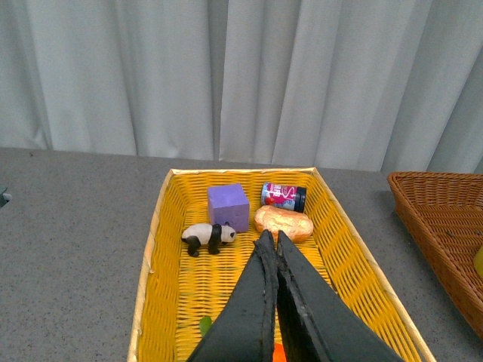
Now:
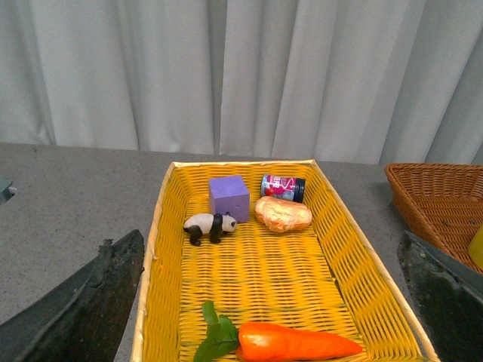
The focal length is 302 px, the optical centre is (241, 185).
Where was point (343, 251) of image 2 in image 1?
[345, 264]
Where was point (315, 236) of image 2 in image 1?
[316, 247]
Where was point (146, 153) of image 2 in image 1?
[144, 159]
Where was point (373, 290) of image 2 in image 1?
[376, 307]
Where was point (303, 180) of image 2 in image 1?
[304, 189]
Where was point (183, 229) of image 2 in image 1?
[181, 239]
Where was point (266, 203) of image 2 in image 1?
[266, 213]
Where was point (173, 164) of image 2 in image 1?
[171, 171]
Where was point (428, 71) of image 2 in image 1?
[431, 78]
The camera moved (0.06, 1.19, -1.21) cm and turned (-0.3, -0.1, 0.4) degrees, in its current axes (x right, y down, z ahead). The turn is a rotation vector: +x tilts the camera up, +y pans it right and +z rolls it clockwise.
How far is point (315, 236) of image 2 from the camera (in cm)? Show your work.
Same point in image 1: (316, 247)
Lens distortion: small
Corrected for the turn = (316, 247) rotated by (0.3, 0.1, -0.4) degrees = (317, 245)
Parallax in y = 245 - 236 = 9 px, too small to triangulate
Depth by eye ~ 49.4 cm
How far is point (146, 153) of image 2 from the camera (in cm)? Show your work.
Same point in image 1: (144, 159)
Lens distortion: small
Corrected for the turn = (144, 159) rotated by (0.3, 0.1, -0.4) degrees = (144, 158)
Parallax in y = 158 - 153 = 5 px, too small to triangulate
Depth by eye ~ 72.0 cm
